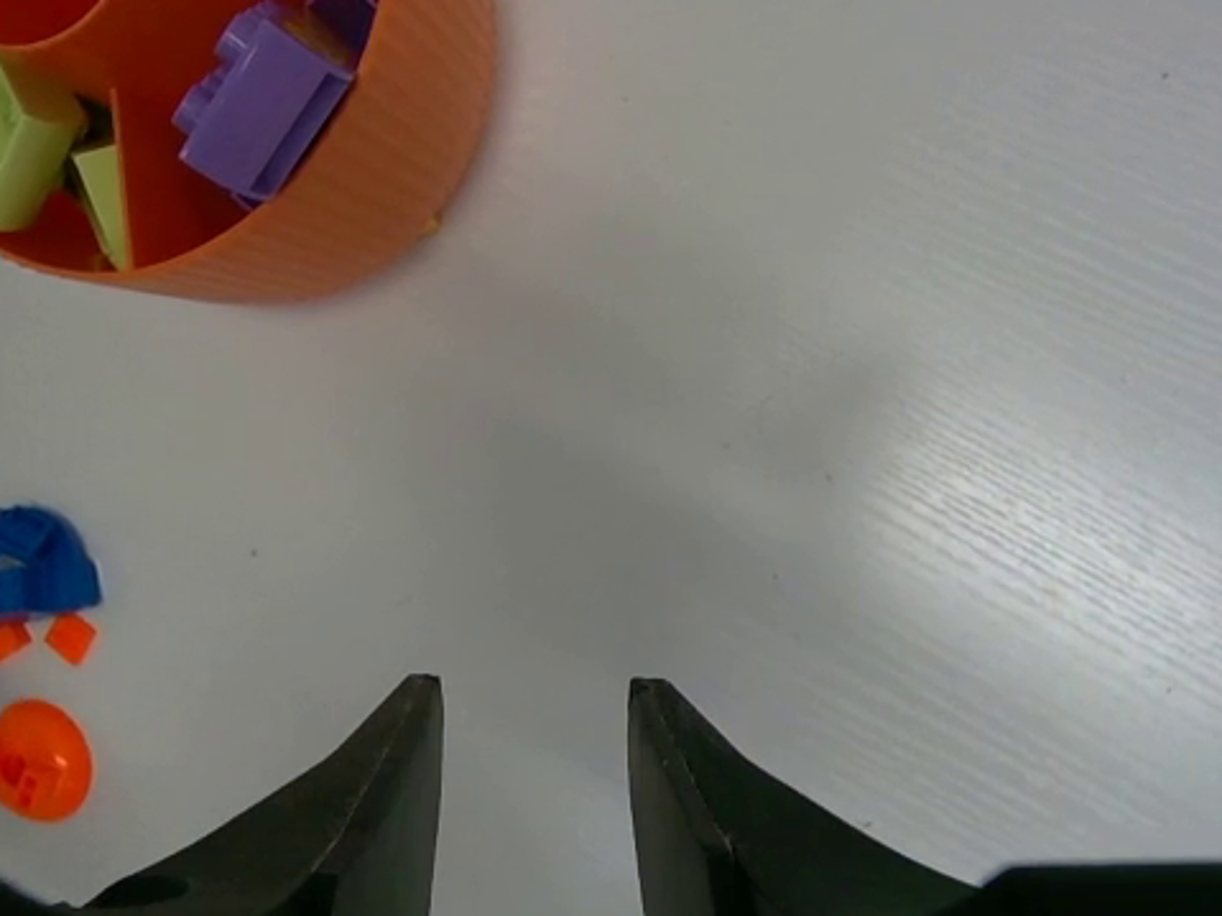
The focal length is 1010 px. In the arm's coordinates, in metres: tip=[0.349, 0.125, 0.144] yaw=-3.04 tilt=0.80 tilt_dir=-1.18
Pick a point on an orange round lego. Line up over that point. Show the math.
Orange round lego: pixel (31, 759)
Going straight down, the gripper lands at: (687, 577)
Offset right in the picture ≈ -0.238 m
Offset up in the picture ≈ -0.073 m
Picture right, in the arm's axes = (cos(yaw), sin(yaw)) = (cos(-3.04), sin(-3.04)) = (-0.995, -0.101)
Picture up, in the arm's axes = (-sin(yaw), cos(yaw)) = (0.101, -0.995)
Move = offset right · picture right + offset up · picture up = -0.238 · (-0.995, -0.101) + (-0.073) · (0.101, -0.995) = (0.229, 0.097) m
New position = tip + move = (0.349, 0.125) + (0.229, 0.097) = (0.578, 0.222) m
Distance to move = √(0.229² + 0.097²) = 0.249 m
Lined up before the move (within 0.02 m)? 0.249 ≥ 0.02, so no
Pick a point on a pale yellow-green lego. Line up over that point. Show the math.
Pale yellow-green lego: pixel (8, 126)
Going straight down, the gripper lands at: (687, 577)
Offset right in the picture ≈ -0.147 m
Offset up in the picture ≈ 0.115 m
Picture right, in the arm's axes = (cos(yaw), sin(yaw)) = (cos(-3.04), sin(-3.04)) = (-0.995, -0.101)
Picture up, in the arm's axes = (-sin(yaw), cos(yaw)) = (0.101, -0.995)
Move = offset right · picture right + offset up · picture up = -0.147 · (-0.995, -0.101) + 0.115 · (0.101, -0.995) = (0.158, -0.100) m
New position = tip + move = (0.349, 0.125) + (0.158, -0.100) = (0.507, 0.025) m
Distance to move = √(0.158² + (-0.100)²) = 0.187 m
Lined up before the move (within 0.02 m)? 0.187 ≥ 0.02, so no
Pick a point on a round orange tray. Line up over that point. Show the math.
Round orange tray: pixel (116, 11)
Going straight down, the gripper lands at: (687, 577)
Offset right in the picture ≈ -0.101 m
Offset up in the picture ≈ 0.127 m
Picture right, in the arm's axes = (cos(yaw), sin(yaw)) = (cos(-3.04), sin(-3.04)) = (-0.995, -0.101)
Picture up, in the arm's axes = (-sin(yaw), cos(yaw)) = (0.101, -0.995)
Move = offset right · picture right + offset up · picture up = -0.101 · (-0.995, -0.101) + 0.127 · (0.101, -0.995) = (0.113, -0.116) m
New position = tip + move = (0.349, 0.125) + (0.113, -0.116) = (0.462, 0.009) m
Distance to move = √(0.113² + (-0.116)²) = 0.162 m
Lined up before the move (within 0.02 m)? 0.162 ≥ 0.02, so no
